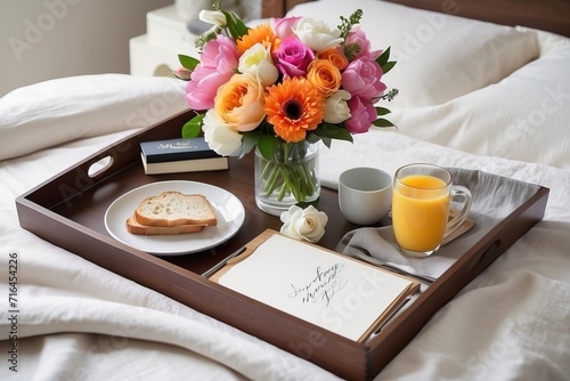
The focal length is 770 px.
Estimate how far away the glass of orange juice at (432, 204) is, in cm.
128.6
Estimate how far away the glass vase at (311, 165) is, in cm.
141.6
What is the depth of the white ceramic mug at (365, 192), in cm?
140.1
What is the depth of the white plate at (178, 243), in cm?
141.3
